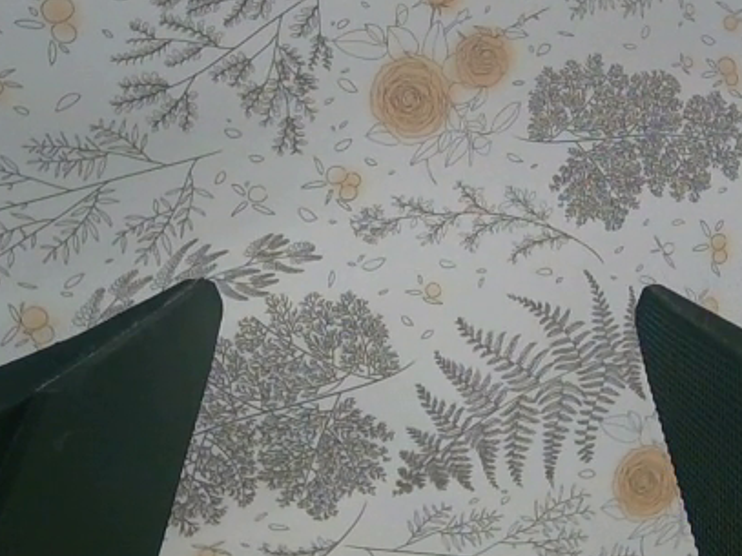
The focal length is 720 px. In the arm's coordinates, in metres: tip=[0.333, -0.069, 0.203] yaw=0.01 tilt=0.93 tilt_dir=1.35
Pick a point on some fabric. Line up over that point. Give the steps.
Fabric: at (436, 59)
Spot straight below the gripper: (307, 254)
Gap right in the image ≈ 0.061 m
Gap up in the image ≈ 0.093 m
Image right, in the arm's axes = (cos(yaw), sin(yaw)) = (cos(0.01), sin(0.01)) = (1.000, 0.010)
Image up, in the arm's axes = (-sin(yaw), cos(yaw)) = (-0.010, 1.000)
Move = gap right * image right + gap up * image up = 0.061 * (1.000, 0.010) + 0.093 * (-0.010, 1.000) = (0.060, 0.094) m
Goal = tip + move = (0.333, -0.069) + (0.060, 0.094) = (0.393, 0.025) m
Distance to move = sqrt(0.060^2 + 0.094^2) = 0.112 m
Lined up to begin with (within 0.02 m)? 0.112 >= 0.02, so no
